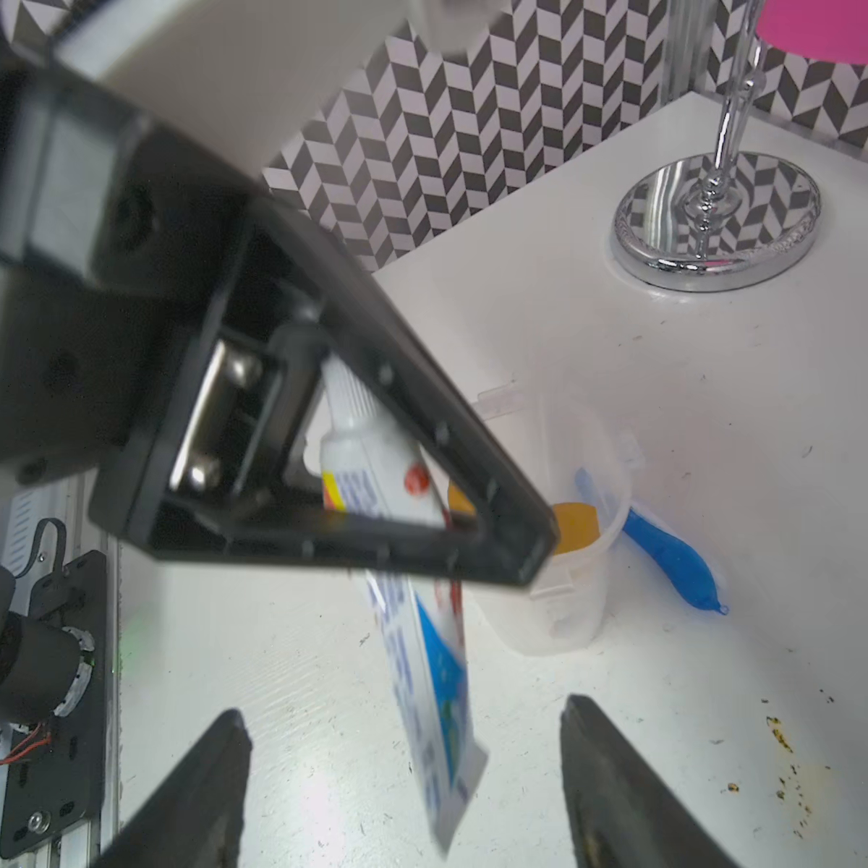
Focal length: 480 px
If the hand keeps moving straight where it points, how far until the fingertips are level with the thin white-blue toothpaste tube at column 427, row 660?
1.7 centimeters
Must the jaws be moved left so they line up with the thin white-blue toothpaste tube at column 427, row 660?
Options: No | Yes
No
